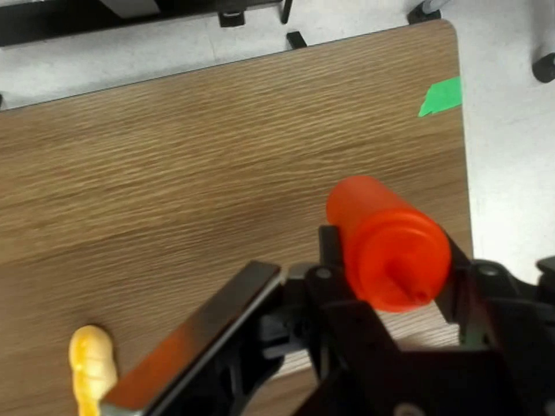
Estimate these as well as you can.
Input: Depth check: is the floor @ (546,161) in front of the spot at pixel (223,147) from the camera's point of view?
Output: No
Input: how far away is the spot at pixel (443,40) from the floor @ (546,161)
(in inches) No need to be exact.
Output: Roughly 40 inches
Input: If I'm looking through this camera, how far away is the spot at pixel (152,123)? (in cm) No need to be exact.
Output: Roughly 33 centimeters
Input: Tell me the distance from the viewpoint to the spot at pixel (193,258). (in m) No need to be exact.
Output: Roughly 0.36 meters
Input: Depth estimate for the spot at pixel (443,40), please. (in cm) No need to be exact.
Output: Roughly 35 centimeters
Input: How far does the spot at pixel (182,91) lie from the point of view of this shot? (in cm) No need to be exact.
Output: Roughly 33 centimeters
